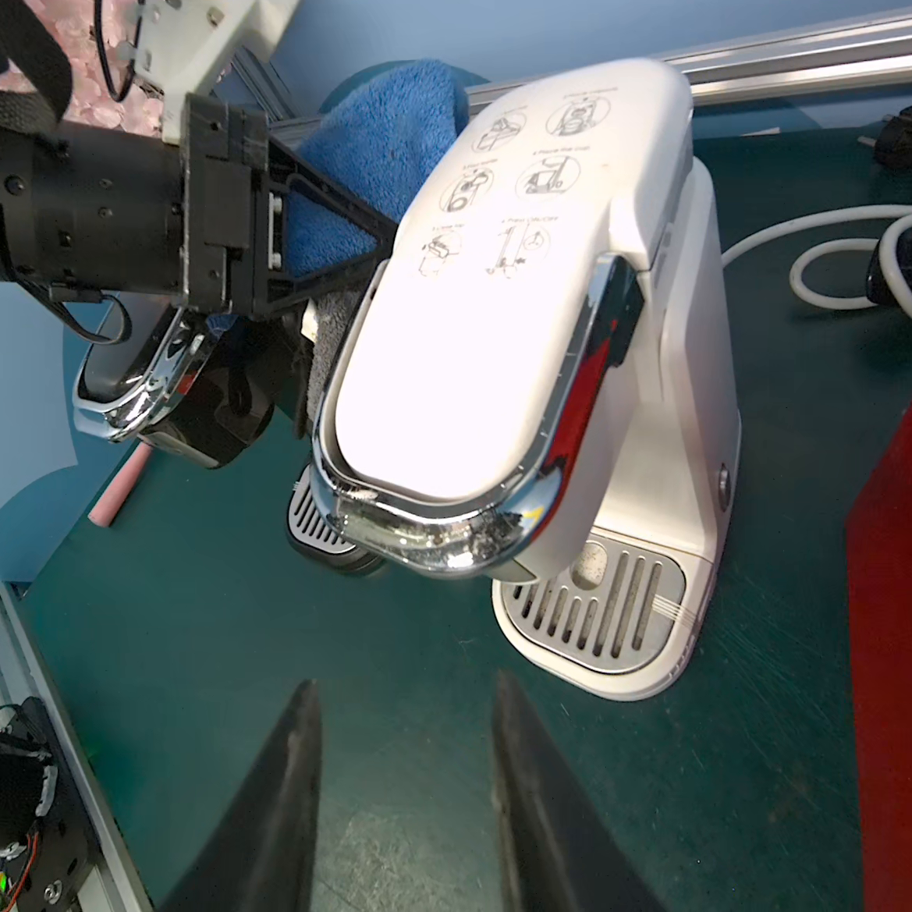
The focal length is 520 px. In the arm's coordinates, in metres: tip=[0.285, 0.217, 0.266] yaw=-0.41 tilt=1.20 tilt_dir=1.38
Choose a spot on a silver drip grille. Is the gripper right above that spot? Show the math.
Silver drip grille: at (590, 612)
Spot straight below the gripper: (626, 833)
Offset right in the picture ≈ 0.008 m (as if seen from straight overhead; perspective puts the point's pixel left of the landing spot)
Offset up in the picture ≈ 0.099 m
Picture right, in the arm's axes = (cos(yaw), sin(yaw)) = (cos(-0.41), sin(-0.41)) = (0.917, -0.399)
Picture up, in the arm's axes = (-sin(yaw), cos(yaw)) = (0.399, 0.917)
Move = offset right · picture right + offset up · picture up = 0.008 · (0.917, -0.399) + 0.099 · (0.399, 0.917) = (0.047, 0.088) m
New position = tip + move = (0.285, 0.217) + (0.047, 0.088) = (0.332, 0.305) m
Distance to move = √(0.047² + 0.088²) = 0.100 m
Lined up (within 0.02 m)? 0.100 ≥ 0.02, so no
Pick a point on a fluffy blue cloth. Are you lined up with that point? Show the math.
Fluffy blue cloth: at (384, 141)
Spot straight below the gripper: (626, 833)
Offset right in the picture ≈ -0.007 m
Offset up in the picture ≈ 0.223 m
Picture right, in the arm's axes = (cos(yaw), sin(yaw)) = (cos(-0.41), sin(-0.41)) = (0.917, -0.399)
Picture up, in the arm's axes = (-sin(yaw), cos(yaw)) = (0.399, 0.917)
Move = offset right · picture right + offset up · picture up = -0.007 · (0.917, -0.399) + 0.223 · (0.399, 0.917) = (0.083, 0.207) m
New position = tip + move = (0.285, 0.217) + (0.083, 0.207) = (0.368, 0.424) m
Distance to move = √(0.083² + 0.207²) = 0.223 m
Lined up (within 0.02 m)? 0.223 ≥ 0.02, so no
